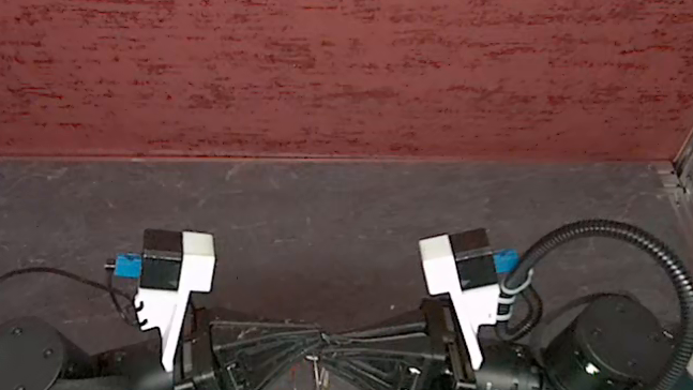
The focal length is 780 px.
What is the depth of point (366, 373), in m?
0.570
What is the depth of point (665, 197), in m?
1.219
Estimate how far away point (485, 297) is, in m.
0.519
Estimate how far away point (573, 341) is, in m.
0.503
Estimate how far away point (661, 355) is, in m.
0.492
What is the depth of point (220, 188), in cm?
121.6
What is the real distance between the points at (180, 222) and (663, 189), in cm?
76.3
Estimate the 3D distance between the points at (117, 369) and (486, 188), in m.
0.820
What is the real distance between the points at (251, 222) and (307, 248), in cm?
9.8
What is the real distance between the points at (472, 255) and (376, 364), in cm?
12.7
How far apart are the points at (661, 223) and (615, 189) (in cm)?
8.6
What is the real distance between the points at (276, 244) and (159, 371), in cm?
61.2
